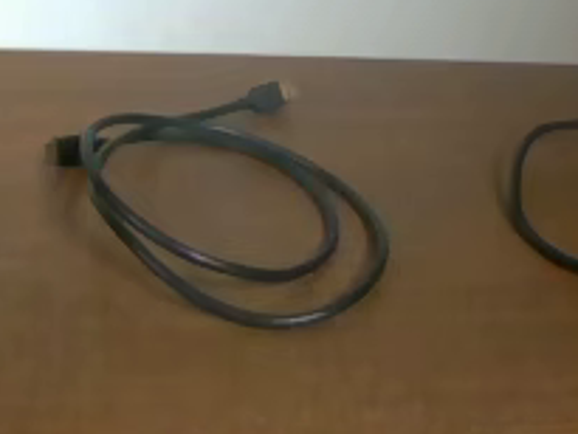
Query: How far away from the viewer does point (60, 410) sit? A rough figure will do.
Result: Roughly 13 in.
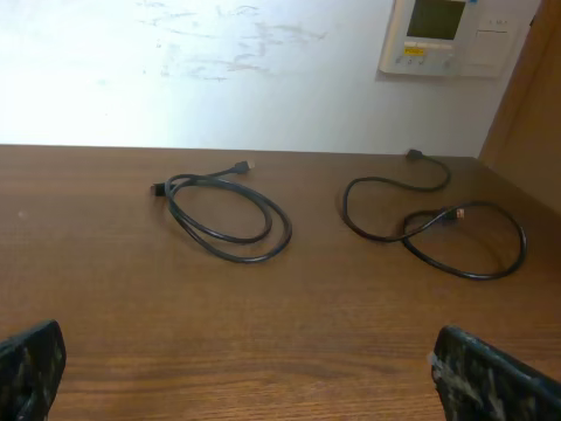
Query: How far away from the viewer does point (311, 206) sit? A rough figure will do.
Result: Roughly 20 in.
